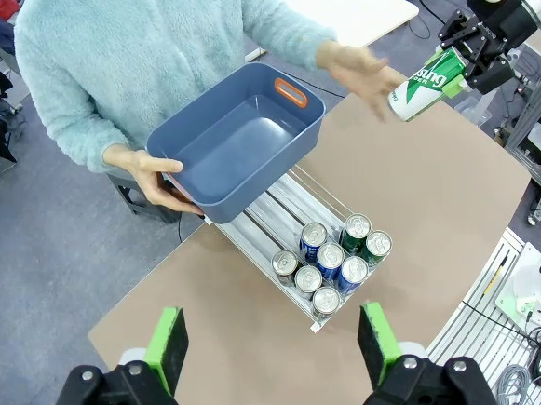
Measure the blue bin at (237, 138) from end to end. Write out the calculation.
Real span ≈ 28.8 cm
Opposite edges: (179, 188), (297, 82)
Apparent span = √((297 − 179)² + (188 − 82)²) = 159 px
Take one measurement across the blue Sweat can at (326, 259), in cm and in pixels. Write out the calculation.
Real span ≈ 4.7 cm
Opposite edges: (316, 255), (340, 265)
Apparent span = √((340 − 316)² + (265 − 255)²) = 26 px
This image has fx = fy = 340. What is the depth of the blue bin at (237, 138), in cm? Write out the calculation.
Depth = focal length × real span ÷ apparent span = 340 × 28.8 ÷ 159 = 61.6 cm
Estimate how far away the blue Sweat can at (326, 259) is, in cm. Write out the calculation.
Depth = focal length × real span ÷ apparent span = 340 × 4.7 ÷ 26 = 61.5 cm
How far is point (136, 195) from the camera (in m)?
1.854
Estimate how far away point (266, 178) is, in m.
0.572
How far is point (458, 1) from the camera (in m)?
2.604
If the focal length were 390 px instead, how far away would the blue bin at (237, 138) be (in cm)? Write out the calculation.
Depth = focal length × real span ÷ apparent span = 390 × 28.8 ÷ 159 = 70.6 cm
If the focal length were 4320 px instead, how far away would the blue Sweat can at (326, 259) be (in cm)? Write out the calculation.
Depth = focal length × real span ÷ apparent span = 4320 × 4.7 ÷ 26 = 780.9 cm
